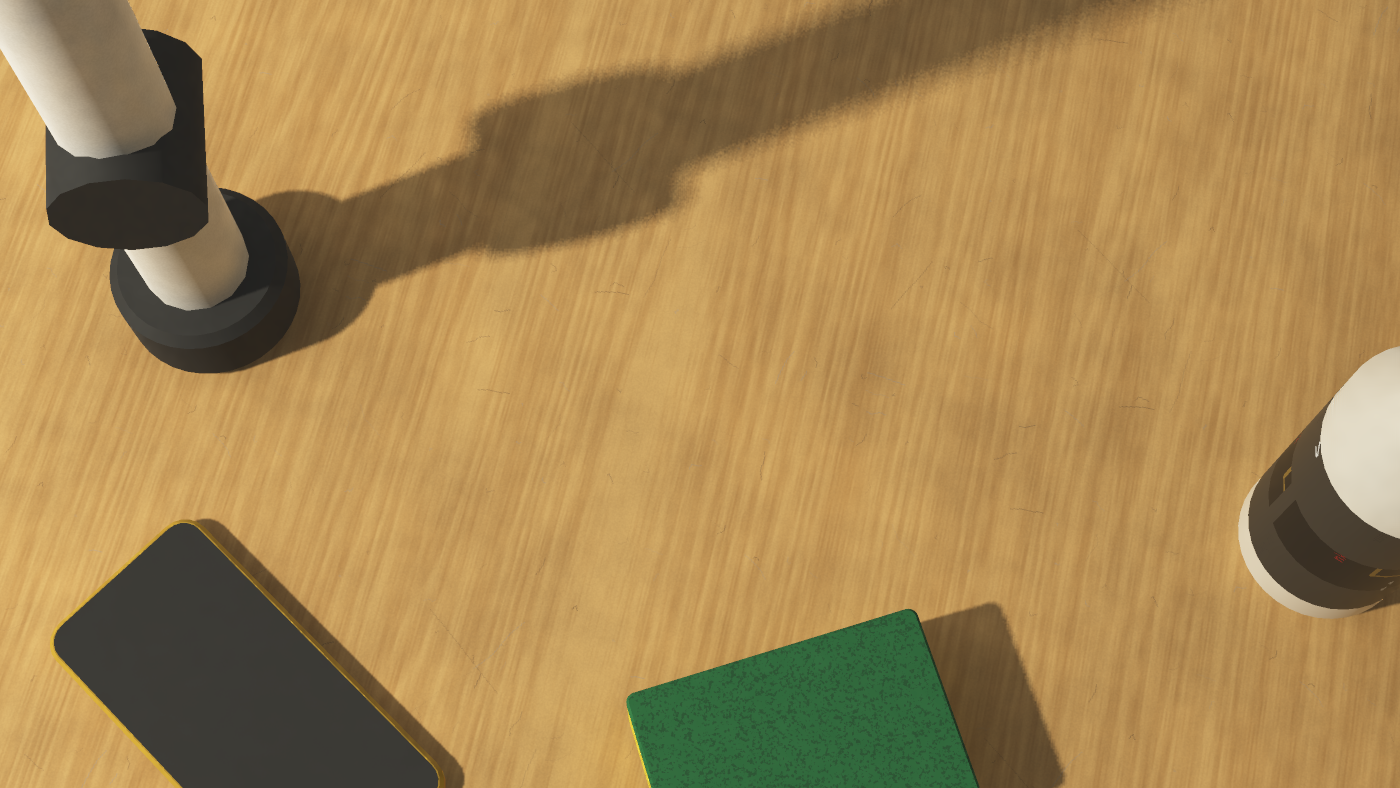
Query: Estimate the camera's range to the spot at pixel (284, 610).
Result: 0.751 m
Query: Relative to the camera, is the spot at pixel (241, 160) farther off than the spot at pixel (1329, 544)? Answer yes or no.
Result: yes
Query: I need to know: is the spot at pixel (913, 737) over 2 m from the camera? Answer yes or no.
Result: no
Query: From where this photo was taken, how far away is the spot at pixel (222, 120)?
Result: 0.833 m
Query: Judge whether the spot at pixel (806, 377) lies more than 0.4 m away from the camera. Answer yes or no.
Result: yes
Query: What is the direct line distance between the spot at pixel (1329, 544) and the spot at pixel (209, 544)?
Result: 0.420 m
Query: Estimate the distance between the camera and the spot at pixel (209, 544).
Result: 0.759 m
